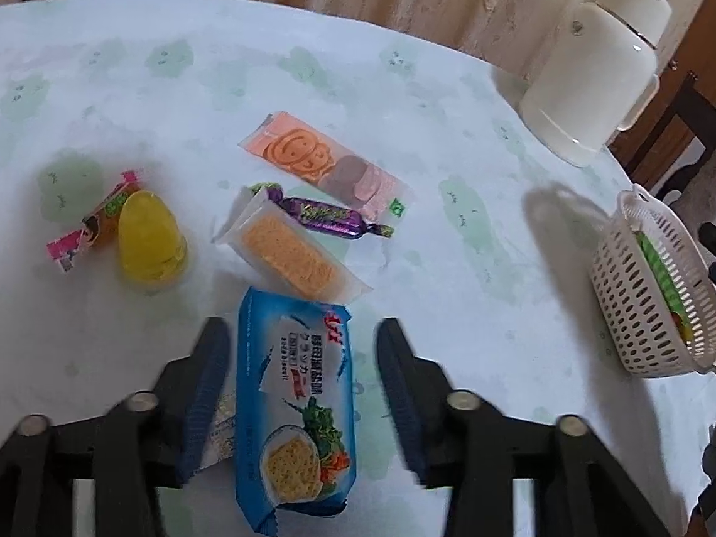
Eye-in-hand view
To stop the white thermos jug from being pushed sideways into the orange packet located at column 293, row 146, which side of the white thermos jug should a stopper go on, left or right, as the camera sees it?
left
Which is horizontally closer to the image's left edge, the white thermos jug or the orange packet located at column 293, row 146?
the orange packet
